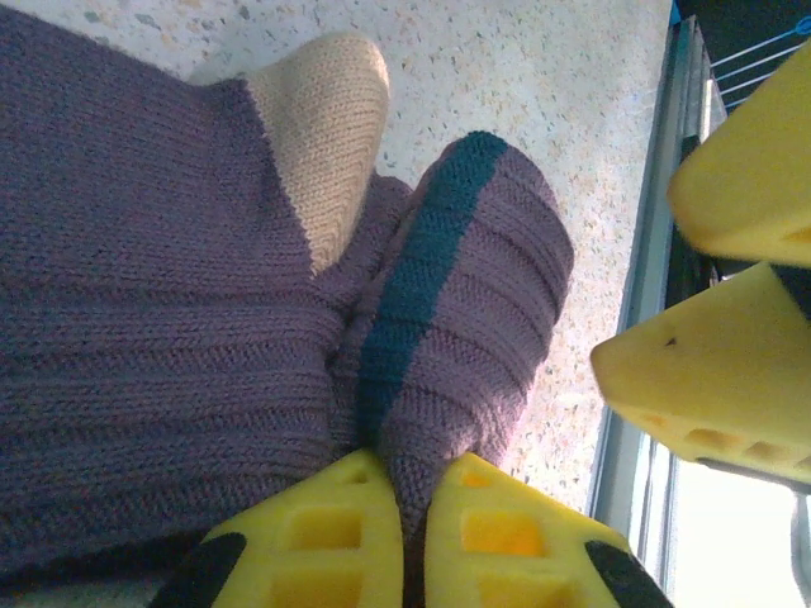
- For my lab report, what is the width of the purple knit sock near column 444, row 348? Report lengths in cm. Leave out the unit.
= 3.7
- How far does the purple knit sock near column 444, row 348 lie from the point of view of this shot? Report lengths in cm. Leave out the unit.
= 8.6
